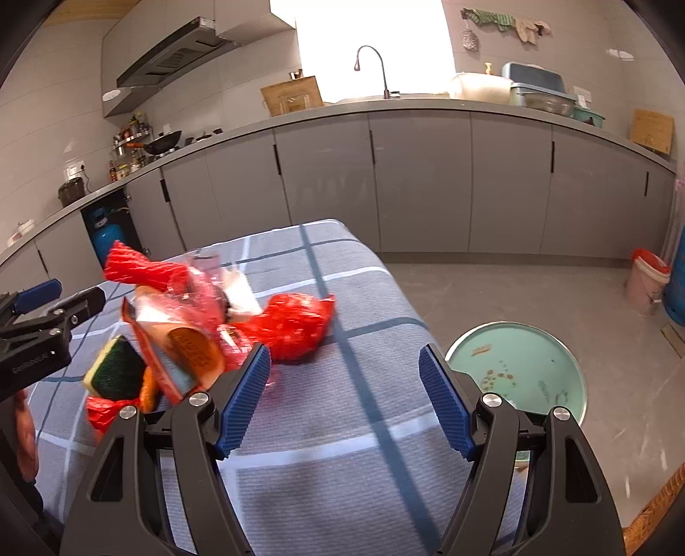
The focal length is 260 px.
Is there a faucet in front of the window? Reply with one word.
Yes
Give the depth of the surface at x=410, y=325 relative to the camera. Give it in centimeters.
23.7 cm
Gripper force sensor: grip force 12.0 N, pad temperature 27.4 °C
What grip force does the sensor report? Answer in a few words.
12.0 N
Is the green basin at pixel x=518, y=368 further back in the scene than the crumpled red bag at pixel x=295, y=325?
yes
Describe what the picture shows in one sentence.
A gripper with blue pads is held over a table with a blue checked cloth and a pile of crumpled red plastic and other litter, in a kitchen with a long row of grey cabinets.
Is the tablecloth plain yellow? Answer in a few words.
No, it's blue and checked.
